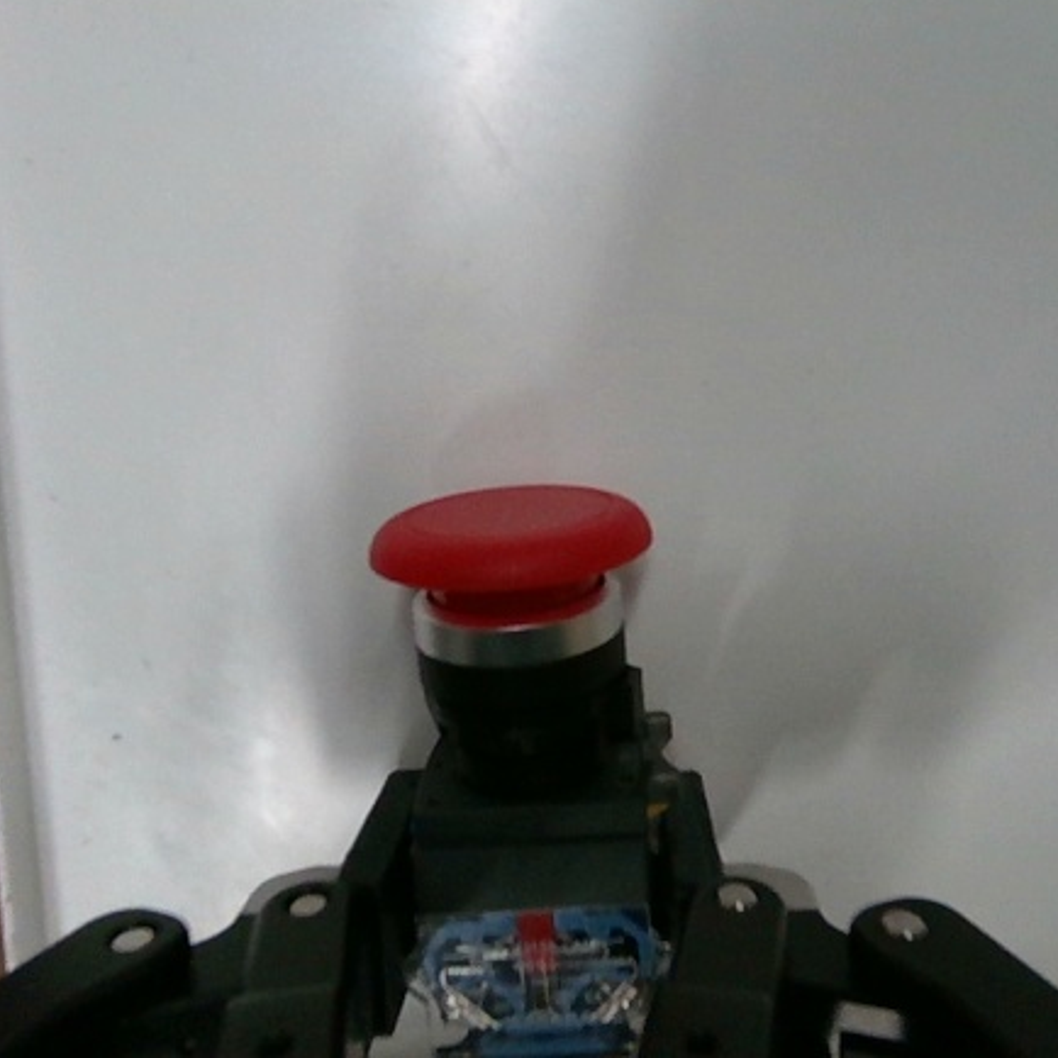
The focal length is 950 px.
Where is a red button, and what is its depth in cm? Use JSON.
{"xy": [515, 552], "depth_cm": 13.8}
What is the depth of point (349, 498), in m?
0.17
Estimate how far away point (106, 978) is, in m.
0.10
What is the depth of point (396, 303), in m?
0.16
